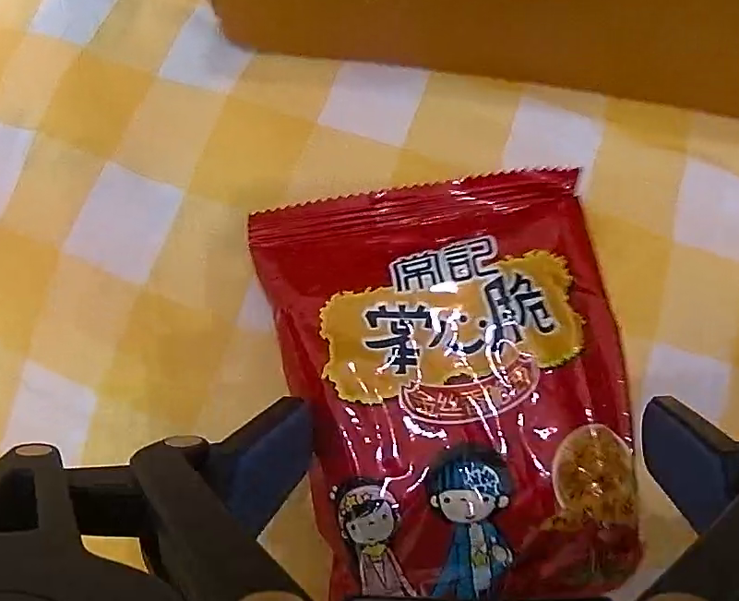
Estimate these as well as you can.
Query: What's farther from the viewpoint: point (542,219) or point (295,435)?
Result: point (542,219)
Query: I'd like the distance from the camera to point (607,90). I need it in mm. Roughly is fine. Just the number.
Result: 201
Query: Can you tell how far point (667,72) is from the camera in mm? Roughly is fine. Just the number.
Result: 186
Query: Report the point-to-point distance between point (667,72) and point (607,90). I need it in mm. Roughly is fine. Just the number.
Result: 21
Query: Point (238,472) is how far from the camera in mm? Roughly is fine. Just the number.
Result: 112
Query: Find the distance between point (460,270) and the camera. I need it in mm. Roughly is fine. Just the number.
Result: 158
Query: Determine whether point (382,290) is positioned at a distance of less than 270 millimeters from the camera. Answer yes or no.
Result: Yes
